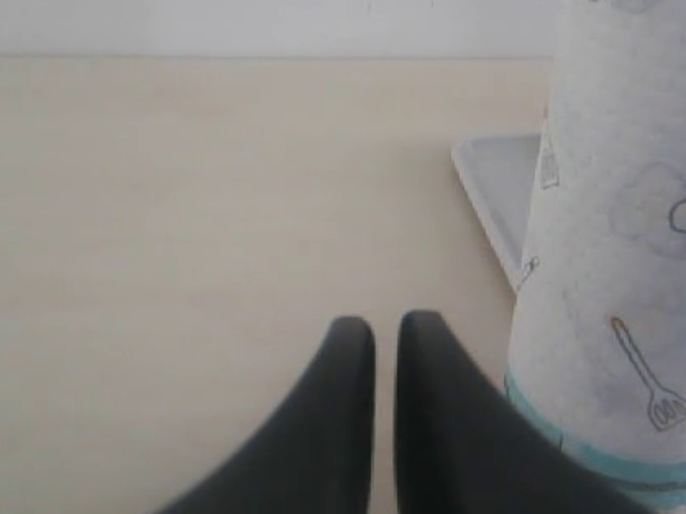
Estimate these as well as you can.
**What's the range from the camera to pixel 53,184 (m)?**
0.492m

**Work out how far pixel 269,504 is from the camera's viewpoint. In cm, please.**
6.9cm

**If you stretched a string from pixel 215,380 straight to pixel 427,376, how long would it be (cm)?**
28.4cm

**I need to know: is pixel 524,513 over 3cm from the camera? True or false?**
true

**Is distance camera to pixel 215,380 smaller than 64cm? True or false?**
true

